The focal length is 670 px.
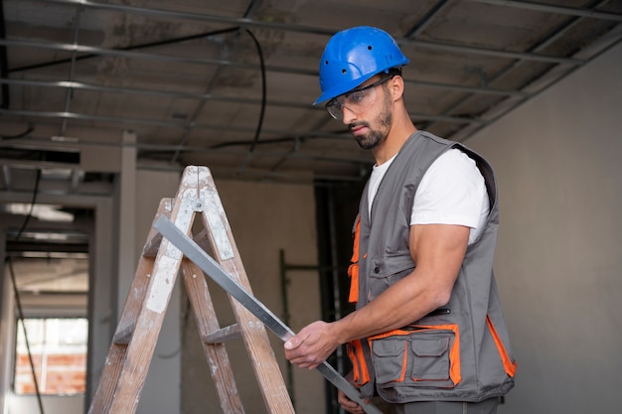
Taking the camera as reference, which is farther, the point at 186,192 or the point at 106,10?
the point at 106,10

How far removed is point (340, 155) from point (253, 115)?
1258 millimetres

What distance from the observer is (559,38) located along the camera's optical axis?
438cm

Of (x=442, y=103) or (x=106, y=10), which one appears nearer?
(x=106, y=10)

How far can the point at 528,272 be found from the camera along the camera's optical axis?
483cm

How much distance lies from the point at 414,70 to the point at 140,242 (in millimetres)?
2839

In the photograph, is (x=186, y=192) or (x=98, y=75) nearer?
(x=186, y=192)

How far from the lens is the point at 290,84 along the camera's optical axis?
5.02 meters

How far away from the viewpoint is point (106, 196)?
6270 mm

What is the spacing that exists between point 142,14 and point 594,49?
286 centimetres

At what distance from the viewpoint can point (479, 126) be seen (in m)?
5.51

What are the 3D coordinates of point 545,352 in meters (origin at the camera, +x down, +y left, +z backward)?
(1.01, -1.63, -4.62)

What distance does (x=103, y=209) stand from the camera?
6238 millimetres

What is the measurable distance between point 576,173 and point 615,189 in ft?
1.16

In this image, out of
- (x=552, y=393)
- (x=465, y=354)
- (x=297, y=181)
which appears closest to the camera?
(x=465, y=354)

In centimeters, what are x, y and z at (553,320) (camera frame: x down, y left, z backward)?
(78, -166, -455)

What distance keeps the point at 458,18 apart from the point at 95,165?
10.7ft

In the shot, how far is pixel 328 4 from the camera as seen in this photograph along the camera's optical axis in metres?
3.95

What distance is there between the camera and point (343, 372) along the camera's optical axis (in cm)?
702

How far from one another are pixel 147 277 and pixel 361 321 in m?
0.78

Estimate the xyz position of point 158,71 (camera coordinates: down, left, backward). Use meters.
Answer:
(-0.96, 1.08, -4.71)

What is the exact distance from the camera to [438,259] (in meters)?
1.46

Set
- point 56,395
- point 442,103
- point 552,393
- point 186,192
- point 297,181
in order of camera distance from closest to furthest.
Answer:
1. point 186,192
2. point 552,393
3. point 442,103
4. point 297,181
5. point 56,395
